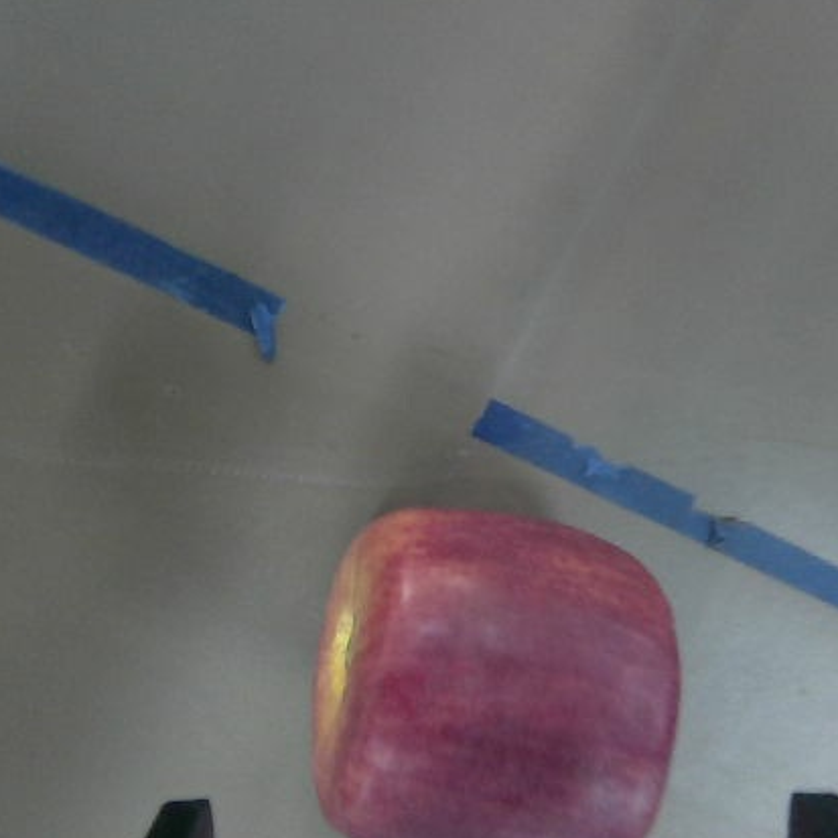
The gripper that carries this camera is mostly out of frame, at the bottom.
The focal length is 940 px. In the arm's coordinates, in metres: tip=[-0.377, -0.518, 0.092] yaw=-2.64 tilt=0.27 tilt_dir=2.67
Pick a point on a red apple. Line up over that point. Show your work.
Red apple: at (494, 723)
Spot straight below the gripper: (460, 719)
Gap right in the image ≈ 0.007 m
Gap up in the image ≈ -0.002 m
Image right, in the arm's axes = (cos(yaw), sin(yaw)) = (cos(-2.64), sin(-2.64)) = (-0.877, -0.481)
Image up, in the arm's axes = (-sin(yaw), cos(yaw)) = (0.481, -0.877)
Move = gap right × image right + gap up × image up = 0.007 × (-0.877, -0.481) + (-0.002) × (0.481, -0.877) = (-0.007, -0.002) m
Goal = tip + move = (-0.377, -0.518) + (-0.007, -0.002) = (-0.384, -0.520) m
Distance to move = √((-0.007)² + (-0.002)²) = 0.007 m
Lined up already (within 0.02 m)? 0.007 < 0.02, so yes
